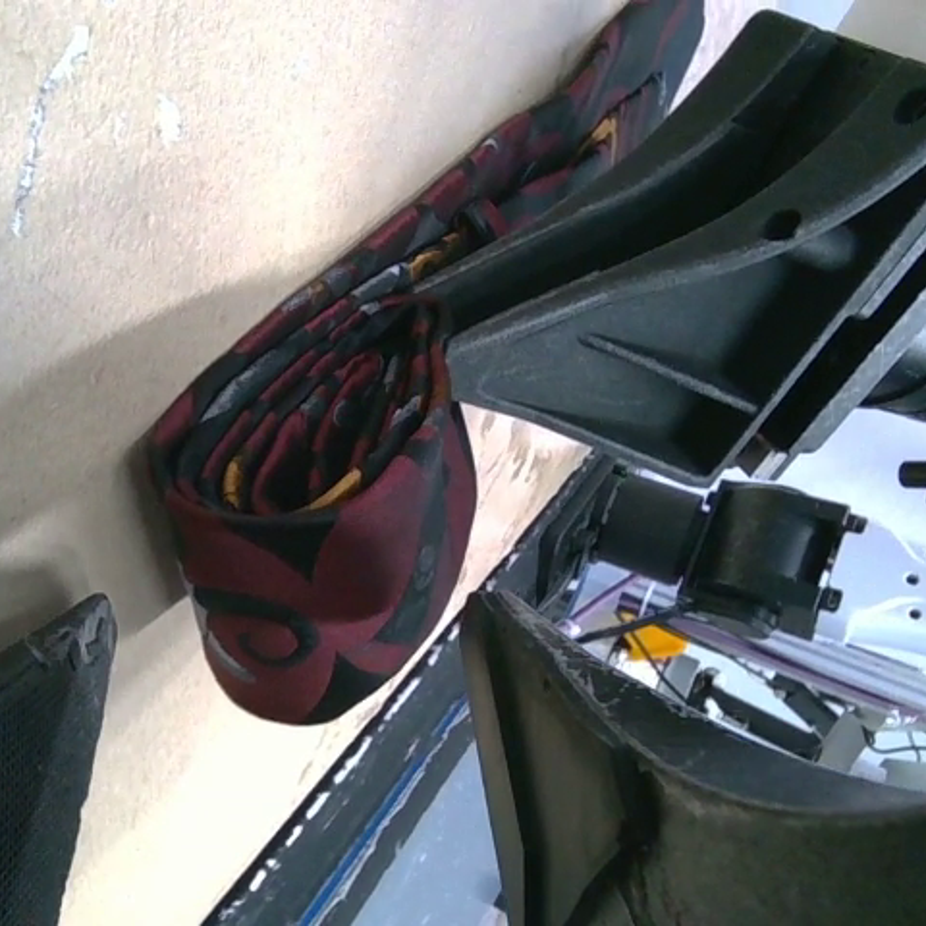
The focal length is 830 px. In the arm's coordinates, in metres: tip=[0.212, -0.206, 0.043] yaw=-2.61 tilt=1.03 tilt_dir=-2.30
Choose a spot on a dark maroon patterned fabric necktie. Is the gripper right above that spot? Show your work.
Dark maroon patterned fabric necktie: at (309, 452)
Spot straight below the gripper: (304, 611)
Gap right in the image: about 0.023 m
Gap up in the image: about 0.017 m
Image right, in the arm's axes = (cos(yaw), sin(yaw)) = (cos(-2.61), sin(-2.61)) = (-0.862, -0.507)
Image up, in the arm's axes = (-sin(yaw), cos(yaw)) = (0.507, -0.862)
Move = gap right * image right + gap up * image up = 0.023 * (-0.862, -0.507) + 0.017 * (0.507, -0.862) = (-0.011, -0.026) m
Goal = tip + move = (0.212, -0.206) + (-0.011, -0.026) = (0.201, -0.232) m
Length of the move = sqrt((-0.011)^2 + (-0.026)^2) = 0.028 m
Lined up (within 0.02 m)? 0.028 >= 0.02, so no
